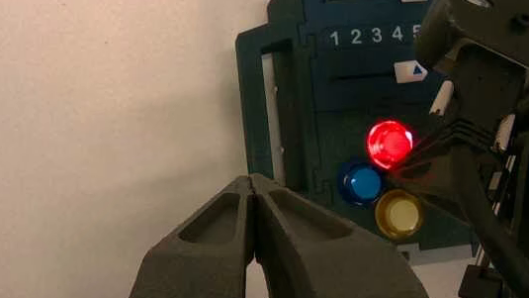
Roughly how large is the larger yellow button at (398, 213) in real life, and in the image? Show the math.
Actual size ≈ 3.3 cm
Edges: (398, 189), (398, 240)
Size in pixels = 240 - 189 = 51 px
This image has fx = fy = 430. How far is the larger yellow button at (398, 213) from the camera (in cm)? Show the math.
Depth = focal length · actual size / size in pixels = 430 · 3.3 / 51 = 27.8 cm
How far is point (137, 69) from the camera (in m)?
0.369
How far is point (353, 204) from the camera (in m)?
0.285
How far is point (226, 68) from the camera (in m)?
0.374
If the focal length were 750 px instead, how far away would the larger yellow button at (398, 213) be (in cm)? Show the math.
Depth = focal length · actual size / size in pixels = 750 · 3.3 / 51 = 48.5 cm
